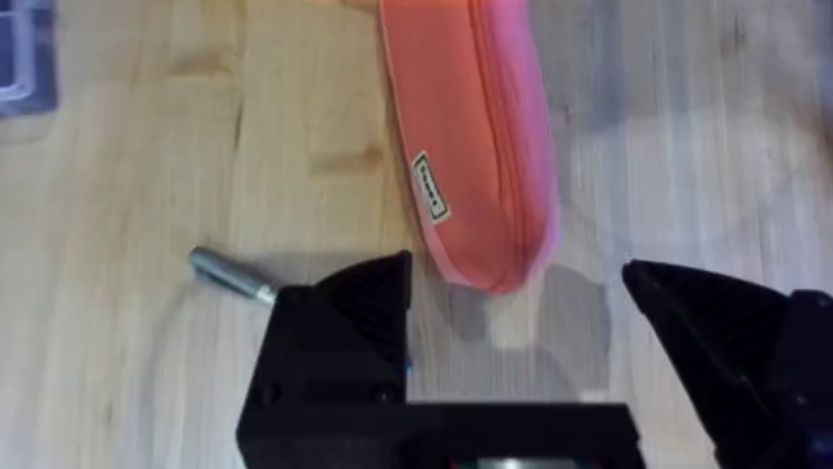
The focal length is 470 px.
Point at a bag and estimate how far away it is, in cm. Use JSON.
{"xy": [470, 143], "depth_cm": 21.6}
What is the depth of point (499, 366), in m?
0.28
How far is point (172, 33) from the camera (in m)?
0.30
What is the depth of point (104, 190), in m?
0.28
